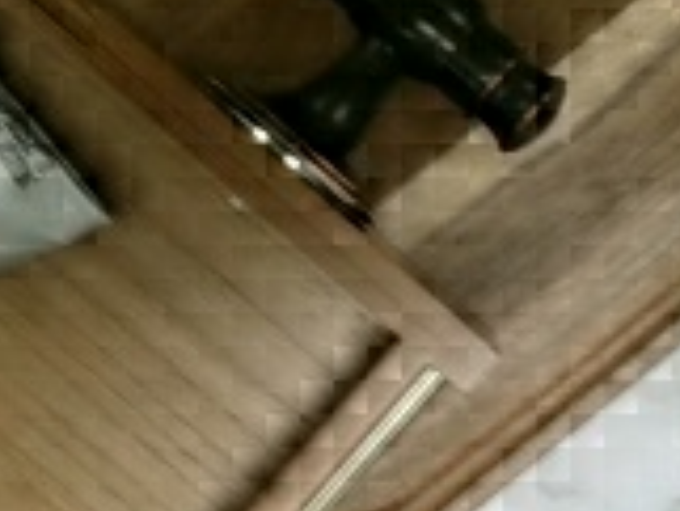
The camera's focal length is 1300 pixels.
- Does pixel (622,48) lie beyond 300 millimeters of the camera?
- Yes
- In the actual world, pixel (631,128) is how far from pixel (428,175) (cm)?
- Around 6.3 centimeters
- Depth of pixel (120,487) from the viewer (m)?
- Around 0.380 meters
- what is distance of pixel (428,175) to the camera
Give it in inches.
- Around 15.4 inches
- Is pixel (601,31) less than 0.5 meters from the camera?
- Yes
